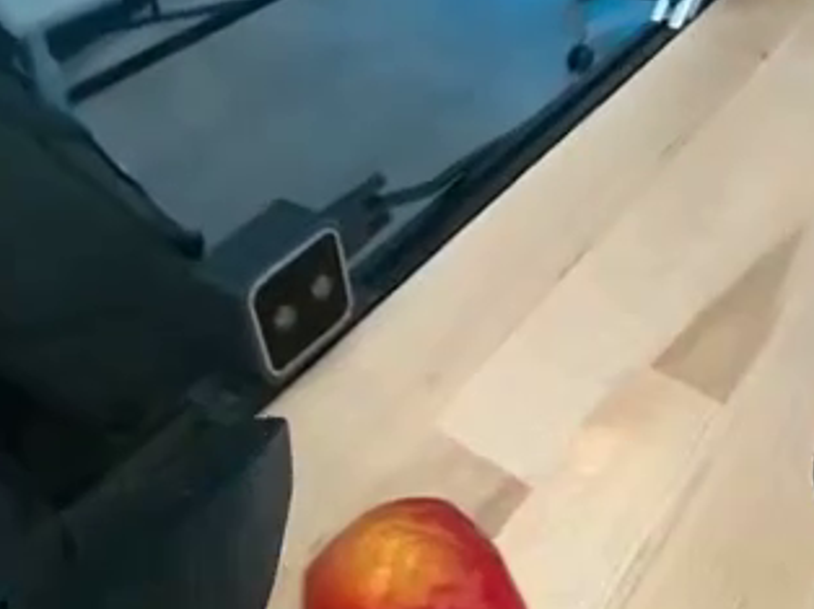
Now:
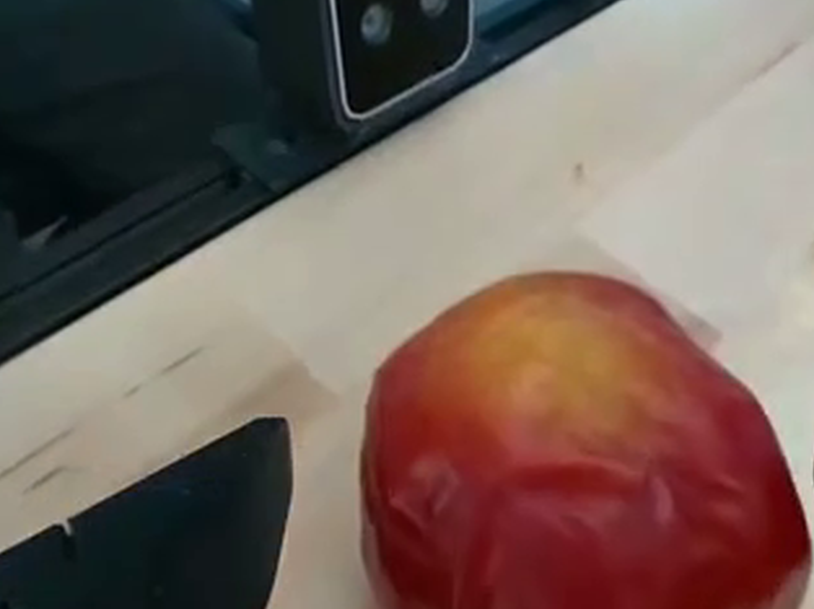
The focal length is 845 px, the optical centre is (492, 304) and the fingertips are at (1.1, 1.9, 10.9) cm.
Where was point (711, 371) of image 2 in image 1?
[479, 553]
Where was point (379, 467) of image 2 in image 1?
out of view
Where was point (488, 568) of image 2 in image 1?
out of view
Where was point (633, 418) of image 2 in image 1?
[432, 591]
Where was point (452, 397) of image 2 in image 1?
[339, 589]
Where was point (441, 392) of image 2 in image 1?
[334, 587]
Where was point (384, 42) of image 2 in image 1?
[292, 325]
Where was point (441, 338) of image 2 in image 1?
[335, 553]
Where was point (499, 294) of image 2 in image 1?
[363, 524]
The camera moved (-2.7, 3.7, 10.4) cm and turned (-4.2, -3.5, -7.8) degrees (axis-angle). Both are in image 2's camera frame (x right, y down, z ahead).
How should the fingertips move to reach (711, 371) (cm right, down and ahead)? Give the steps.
Same point in image 1: (479, 553)
Lens distortion: small
With the camera's turn undone = (479, 553) rotated by (4.2, 3.5, 7.8) degrees = (501, 487)
Shift in x = 501 - 711 = -210 px
Pixels from centre = 501 - 492 = 9 px
Depth = (focal length · move right - pixels from centre · move ahead) / shift = (845 · (-2.7) - 9 · 10.4) / (-210) = (-2281.5 - 93.6) / (-210) = -2375.1 / (-210) = 11.3 cm
Right of the camera = (x - centre x) · depth / focal length = (711 - 492) · 11.3 / 845 = 2.9 cm
Down from the camera = (y - centre y) · depth / focal length = (371 - 304) · 11.3 / 845 = 0.9 cm
Offset = (right, down, depth) - fingertips = (2.9, 0.9, 11.3) - (1.1, 1.9, 10.9) = (1.8, -1.0, 0.4) cm
Would closing now pinch that exact spot? maybe
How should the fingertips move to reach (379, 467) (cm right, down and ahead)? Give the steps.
Same point in image 1: out of view, so can't triangulate
Estimated depth ≈ 10.2 cm
Right of the camera = (x - centre x) · depth / focal length = (379 - 492) · 10.2 / 845 = -1.4 cm
Down from the camera = (y - centre y) · depth / focal length = (467 - 304) · 10.2 / 845 = 2.0 cm
Offset = (right, down, depth) - fingertips = (-1.4, 2.0, 10.2) - (1.1, 1.9, 10.9) = (-2.5, 0.1, -0.7) cm
Would closing now pinch that exact spot? maybe
